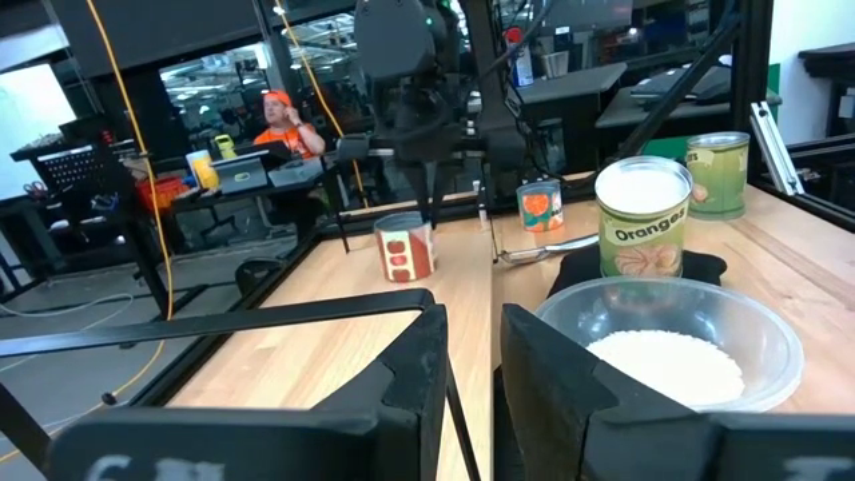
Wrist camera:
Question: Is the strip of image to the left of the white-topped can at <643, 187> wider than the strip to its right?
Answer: yes

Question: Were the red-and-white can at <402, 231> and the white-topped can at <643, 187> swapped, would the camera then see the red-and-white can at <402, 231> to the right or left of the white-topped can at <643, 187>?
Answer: right

